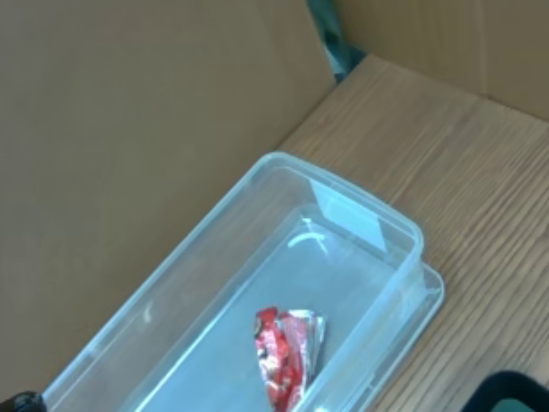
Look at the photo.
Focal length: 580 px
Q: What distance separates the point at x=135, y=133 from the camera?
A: 0.565 m
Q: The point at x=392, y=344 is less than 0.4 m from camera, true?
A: No
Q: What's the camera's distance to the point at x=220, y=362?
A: 0.561 m
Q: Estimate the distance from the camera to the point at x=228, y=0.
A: 0.574 m
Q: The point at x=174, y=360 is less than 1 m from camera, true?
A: Yes
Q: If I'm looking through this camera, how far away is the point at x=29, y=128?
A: 0.492 m
